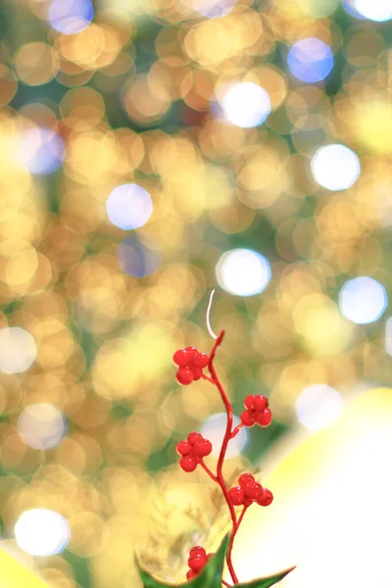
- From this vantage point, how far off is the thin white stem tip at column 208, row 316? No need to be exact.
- 49 cm
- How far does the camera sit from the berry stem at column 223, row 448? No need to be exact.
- 50 cm
